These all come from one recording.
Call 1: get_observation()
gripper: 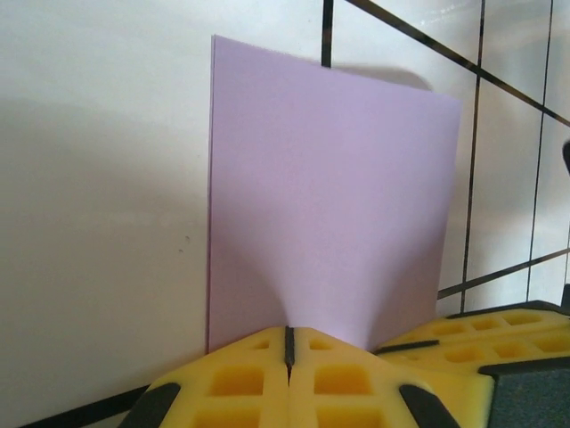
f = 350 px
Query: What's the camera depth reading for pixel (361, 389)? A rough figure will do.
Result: About 7 centimeters.
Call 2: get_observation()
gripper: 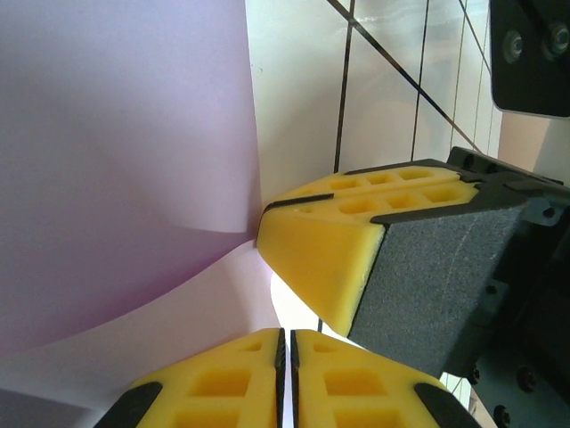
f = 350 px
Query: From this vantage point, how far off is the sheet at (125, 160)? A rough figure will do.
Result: About 8 centimeters.
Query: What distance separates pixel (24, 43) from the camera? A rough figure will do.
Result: About 7 centimeters.
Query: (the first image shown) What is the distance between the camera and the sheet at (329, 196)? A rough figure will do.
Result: About 9 centimeters.
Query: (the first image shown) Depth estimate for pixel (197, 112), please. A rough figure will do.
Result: About 7 centimeters.
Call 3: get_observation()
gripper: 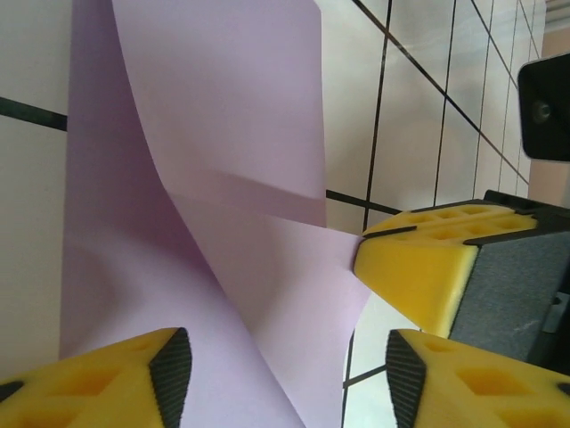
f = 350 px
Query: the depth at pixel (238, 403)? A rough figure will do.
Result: About 14 centimeters.
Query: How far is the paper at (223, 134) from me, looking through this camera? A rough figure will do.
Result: About 12 centimeters.
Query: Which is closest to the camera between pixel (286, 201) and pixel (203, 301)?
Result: Pixel (203, 301).
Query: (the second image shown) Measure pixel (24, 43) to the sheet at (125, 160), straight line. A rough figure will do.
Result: About 3 centimeters.
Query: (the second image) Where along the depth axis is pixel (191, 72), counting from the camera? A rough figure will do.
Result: About 10 centimeters.
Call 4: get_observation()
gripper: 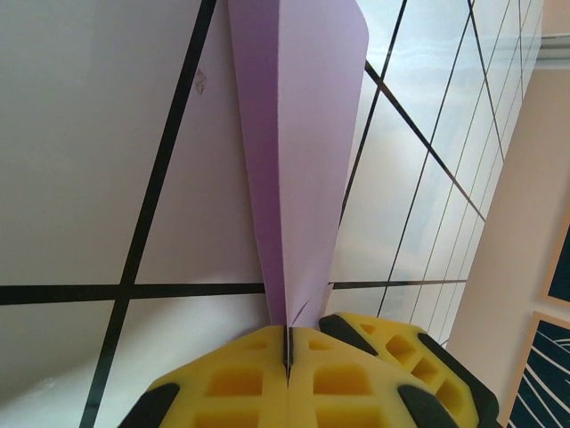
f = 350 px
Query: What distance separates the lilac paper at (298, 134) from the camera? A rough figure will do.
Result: About 12 centimeters.
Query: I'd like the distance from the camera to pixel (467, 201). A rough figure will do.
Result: About 40 centimeters.
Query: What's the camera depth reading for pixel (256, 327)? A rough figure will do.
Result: About 14 centimeters.
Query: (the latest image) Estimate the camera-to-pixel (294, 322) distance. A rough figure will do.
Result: About 14 centimeters.
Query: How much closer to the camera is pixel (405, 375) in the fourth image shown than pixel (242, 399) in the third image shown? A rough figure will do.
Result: 7 centimeters.
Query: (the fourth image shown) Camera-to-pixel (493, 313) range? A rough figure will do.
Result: About 60 centimeters.
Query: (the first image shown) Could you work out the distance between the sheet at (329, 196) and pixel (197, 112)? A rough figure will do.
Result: About 4 centimeters.
